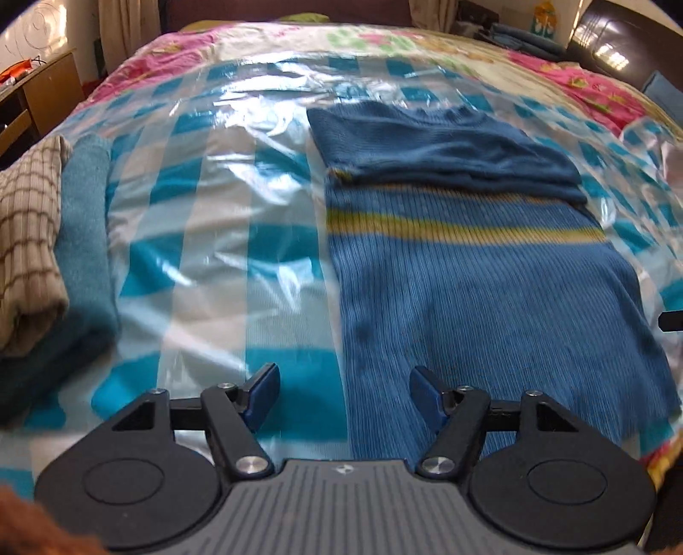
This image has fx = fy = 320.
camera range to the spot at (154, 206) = 26 cm.
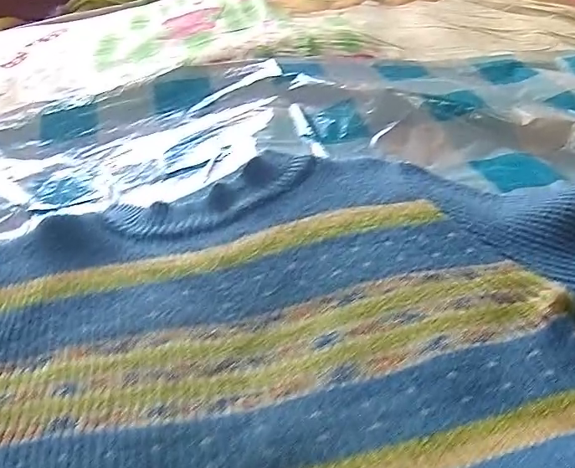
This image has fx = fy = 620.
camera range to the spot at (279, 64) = 62 cm.
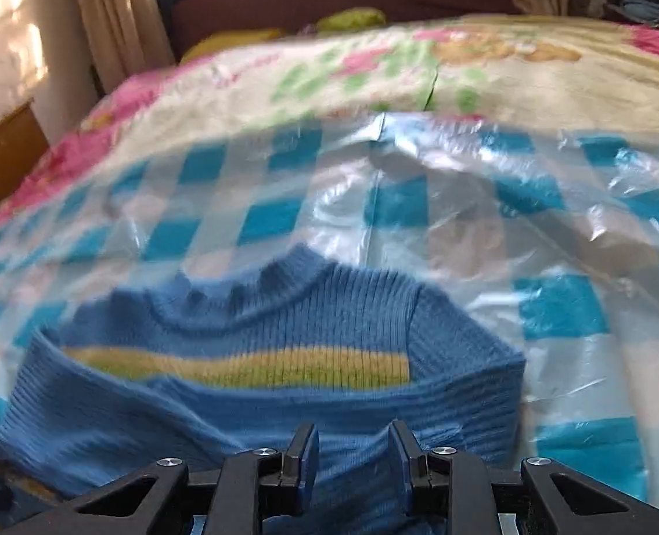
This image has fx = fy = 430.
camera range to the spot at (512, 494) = 8 cm.
